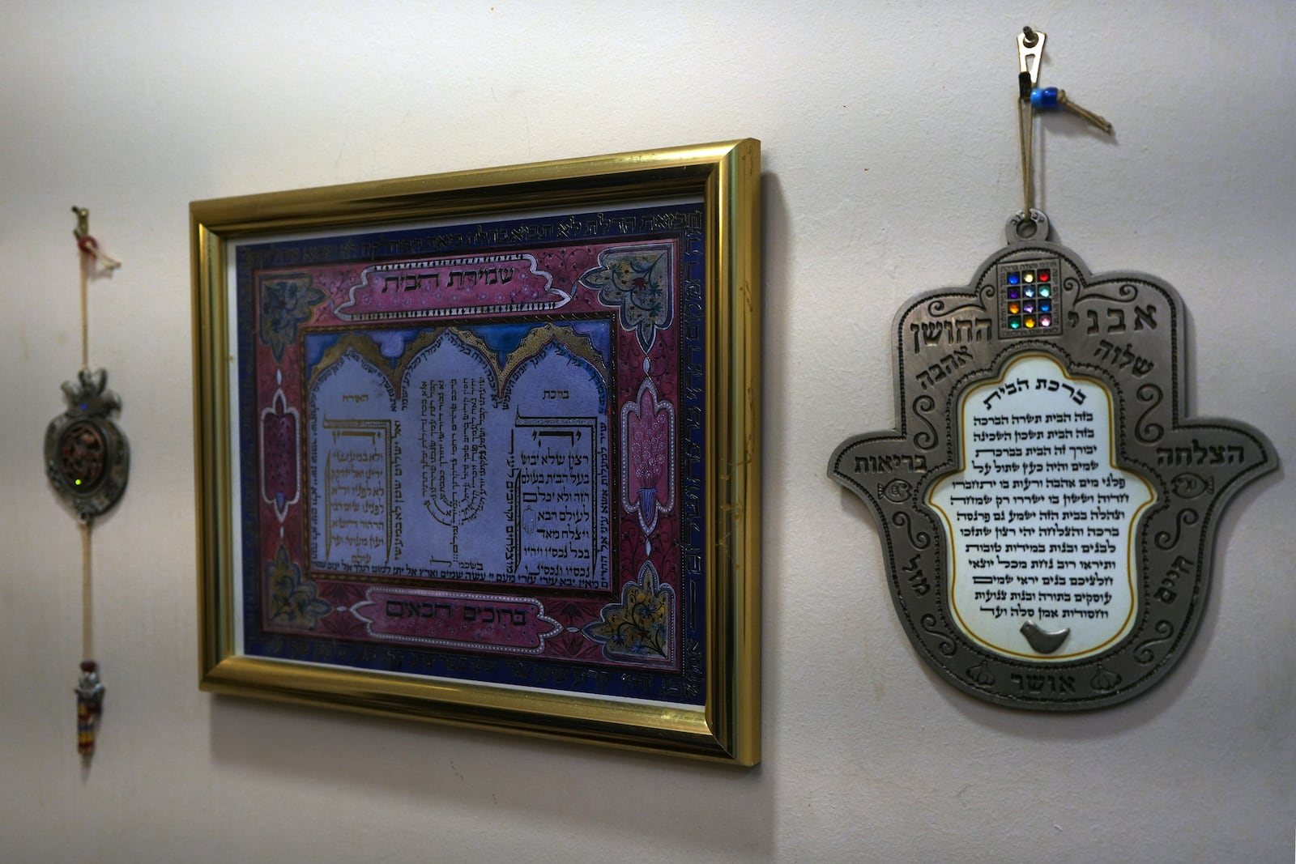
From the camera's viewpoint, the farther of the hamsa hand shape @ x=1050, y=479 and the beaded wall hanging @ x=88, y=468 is the beaded wall hanging.
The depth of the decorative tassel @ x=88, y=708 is 60.1 centimetres.
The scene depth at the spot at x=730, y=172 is 48.3 centimetres.
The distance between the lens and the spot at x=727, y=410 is 48.7 centimetres.
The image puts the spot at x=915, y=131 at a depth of 47.7 centimetres.
